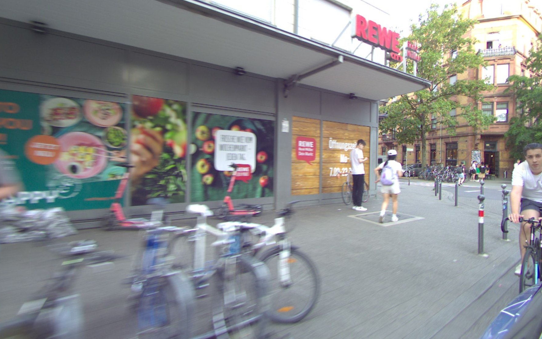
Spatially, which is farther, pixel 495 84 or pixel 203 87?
pixel 495 84

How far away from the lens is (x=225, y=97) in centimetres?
711

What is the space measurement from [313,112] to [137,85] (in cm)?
482

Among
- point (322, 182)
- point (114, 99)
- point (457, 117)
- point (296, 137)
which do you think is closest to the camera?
point (114, 99)

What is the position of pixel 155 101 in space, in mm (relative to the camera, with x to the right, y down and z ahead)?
(-2368, -1347, 6163)

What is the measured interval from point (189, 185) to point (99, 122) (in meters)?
2.11

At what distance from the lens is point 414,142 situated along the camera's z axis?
111ft

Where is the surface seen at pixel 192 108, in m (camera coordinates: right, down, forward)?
(-1.73, -1.29, 6.61)

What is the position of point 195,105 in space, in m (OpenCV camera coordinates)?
(-1.68, -1.36, 6.68)

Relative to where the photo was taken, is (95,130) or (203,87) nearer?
(95,130)

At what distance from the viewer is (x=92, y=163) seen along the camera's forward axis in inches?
219

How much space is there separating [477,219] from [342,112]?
4.53 metres

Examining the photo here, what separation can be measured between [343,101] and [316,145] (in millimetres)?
1791

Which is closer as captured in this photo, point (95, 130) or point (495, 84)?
point (95, 130)

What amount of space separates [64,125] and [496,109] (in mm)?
36152

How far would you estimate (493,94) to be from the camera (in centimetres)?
2989

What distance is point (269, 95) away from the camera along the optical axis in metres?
7.83

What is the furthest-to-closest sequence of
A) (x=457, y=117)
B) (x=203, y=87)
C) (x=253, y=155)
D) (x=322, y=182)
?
1. (x=457, y=117)
2. (x=322, y=182)
3. (x=253, y=155)
4. (x=203, y=87)

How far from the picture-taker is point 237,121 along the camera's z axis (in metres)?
7.33

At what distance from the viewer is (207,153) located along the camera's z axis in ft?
22.6

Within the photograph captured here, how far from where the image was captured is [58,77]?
518 centimetres

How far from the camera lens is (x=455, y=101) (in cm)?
2856

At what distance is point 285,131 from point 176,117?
2.92 m
